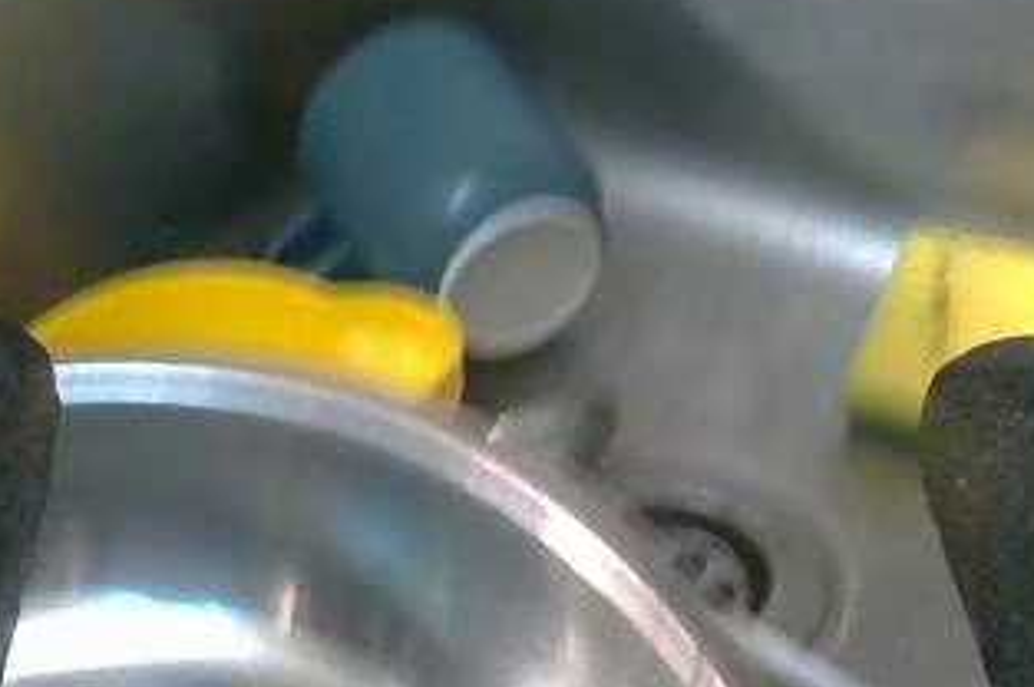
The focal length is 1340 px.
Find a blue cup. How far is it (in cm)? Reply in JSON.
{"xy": [460, 196], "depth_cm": 39.7}
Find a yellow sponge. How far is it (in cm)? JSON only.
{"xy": [966, 289], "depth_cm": 40.2}
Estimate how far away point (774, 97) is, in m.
0.44
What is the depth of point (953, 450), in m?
0.10
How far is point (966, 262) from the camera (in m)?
0.41
